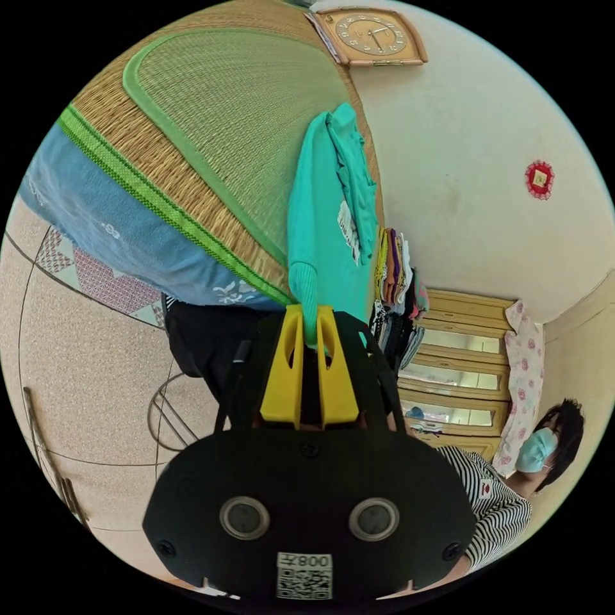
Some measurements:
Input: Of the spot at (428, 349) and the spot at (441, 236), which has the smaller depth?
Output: The spot at (441, 236), it seems.
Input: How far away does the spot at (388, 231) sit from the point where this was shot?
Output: Roughly 113.5 cm from the viewpoint.
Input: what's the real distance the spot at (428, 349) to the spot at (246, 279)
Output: They're about 202.4 cm apart.
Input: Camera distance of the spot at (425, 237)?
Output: Estimated at 123.9 cm.
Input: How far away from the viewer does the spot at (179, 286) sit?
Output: Maybe 21.7 cm.
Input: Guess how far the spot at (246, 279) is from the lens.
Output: The depth is 19.2 cm.
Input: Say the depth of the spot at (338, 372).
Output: Its depth is about 7.7 cm.
